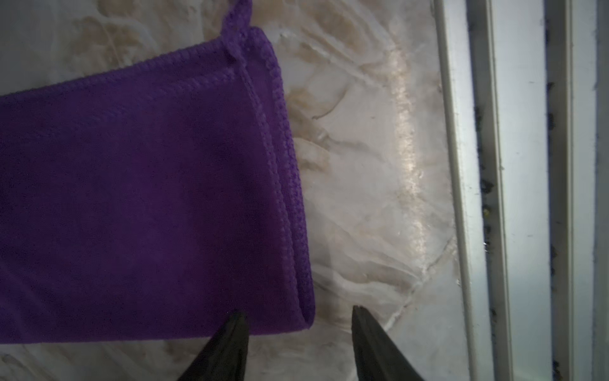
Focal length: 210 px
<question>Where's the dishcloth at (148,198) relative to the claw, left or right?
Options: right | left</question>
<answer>left</answer>
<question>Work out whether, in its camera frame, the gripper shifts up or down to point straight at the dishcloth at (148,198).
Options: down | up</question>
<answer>up</answer>
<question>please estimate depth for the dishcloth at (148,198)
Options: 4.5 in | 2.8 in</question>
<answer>4.5 in</answer>
